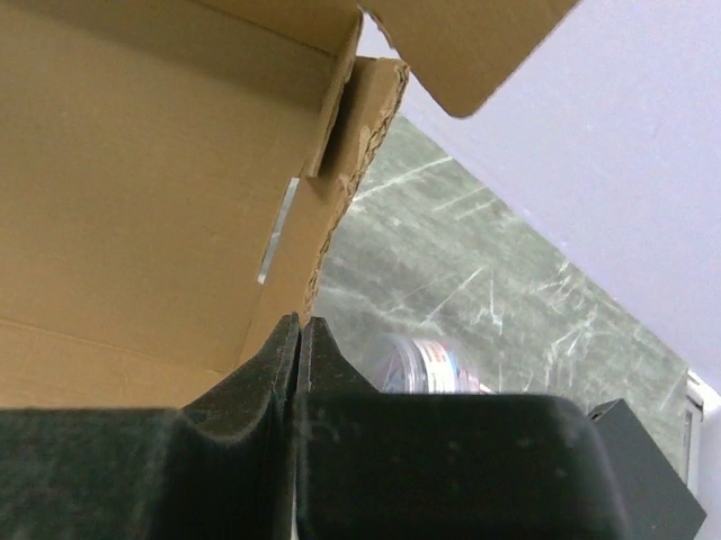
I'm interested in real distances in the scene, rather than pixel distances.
range the spot at pixel <196, 330> to the spot at pixel <32, 54>: 5.8 in
greater camera distance (the spot at pixel <272, 44>, the spot at pixel <140, 314>): the spot at pixel <140, 314>
less depth (the spot at pixel <32, 54> vs the spot at pixel <687, 435>): the spot at pixel <32, 54>
which nearer the spot at pixel <455, 231> or the spot at pixel <196, 330>: the spot at pixel <196, 330>
straight-line distance the spot at pixel <455, 231> to the spot at pixel <619, 262>: 7.0 in
